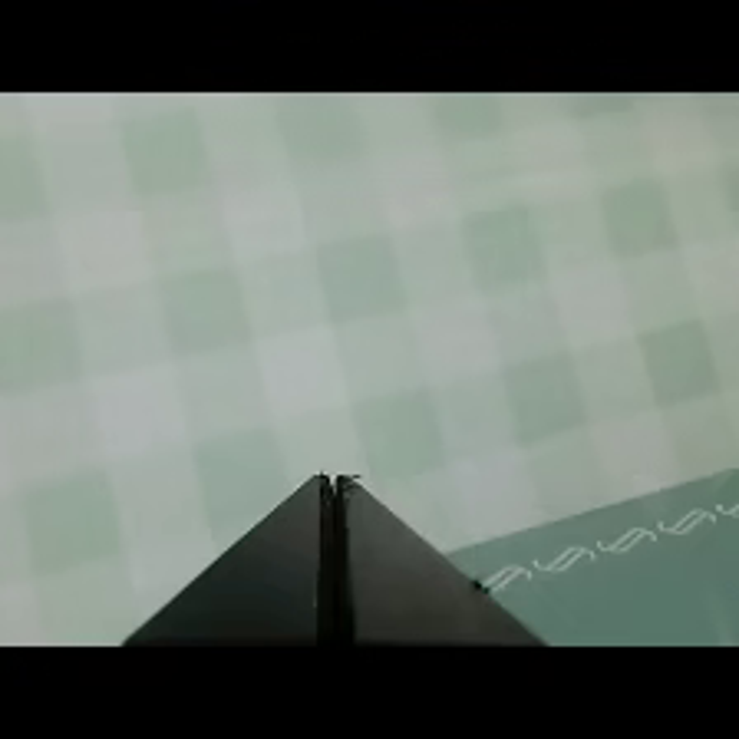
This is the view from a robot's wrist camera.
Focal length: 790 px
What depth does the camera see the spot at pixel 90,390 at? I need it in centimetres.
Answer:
Roughly 35.8 centimetres from the viewpoint.
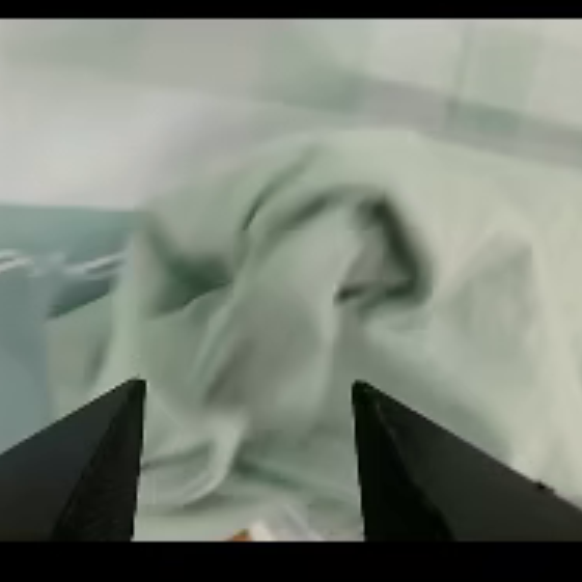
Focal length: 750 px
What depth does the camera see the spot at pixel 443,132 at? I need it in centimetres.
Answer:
Roughly 28.2 centimetres from the viewpoint.
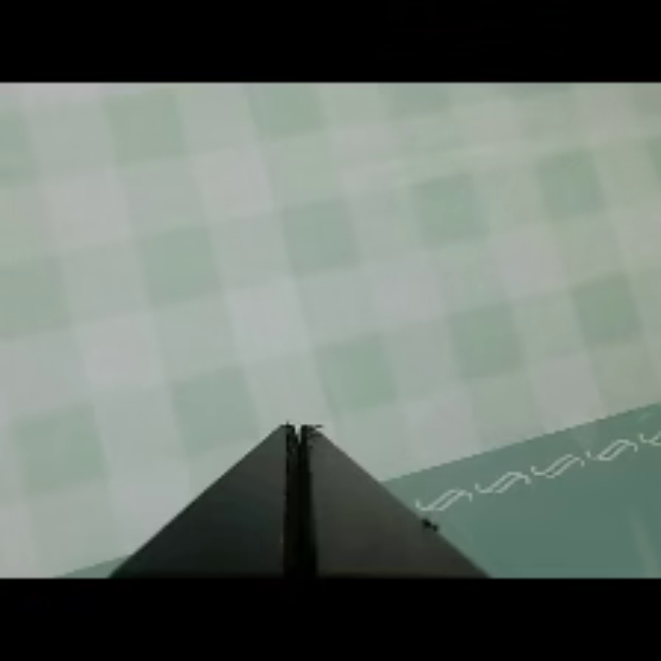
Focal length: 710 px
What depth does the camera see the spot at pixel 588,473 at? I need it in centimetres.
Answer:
Roughly 39.8 centimetres from the viewpoint.
